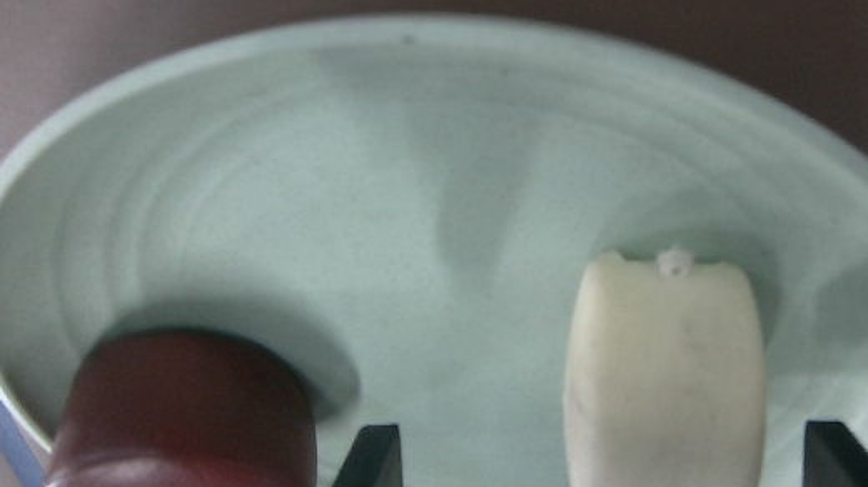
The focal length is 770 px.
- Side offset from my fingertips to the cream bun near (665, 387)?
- 1.0 centimeters to the right
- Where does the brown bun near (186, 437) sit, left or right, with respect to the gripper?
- left
